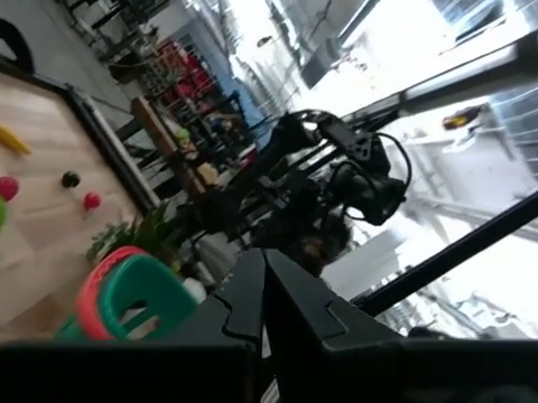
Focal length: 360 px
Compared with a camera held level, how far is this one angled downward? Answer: around 0°
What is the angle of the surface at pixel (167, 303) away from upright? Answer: around 6°
